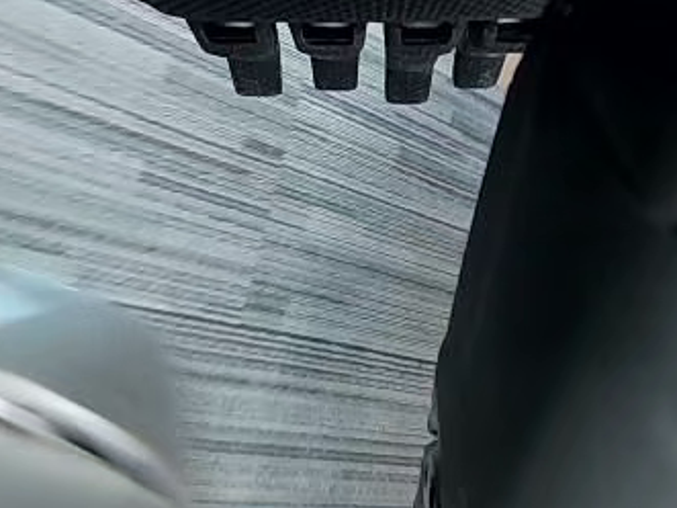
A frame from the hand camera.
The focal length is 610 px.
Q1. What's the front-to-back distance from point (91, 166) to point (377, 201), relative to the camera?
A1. 19.3cm

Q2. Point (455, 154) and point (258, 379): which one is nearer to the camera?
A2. Point (258, 379)

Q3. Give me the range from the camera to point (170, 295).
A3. 60.6cm

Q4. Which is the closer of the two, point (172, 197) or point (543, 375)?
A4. Point (543, 375)

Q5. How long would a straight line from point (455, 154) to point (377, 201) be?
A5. 15.0cm

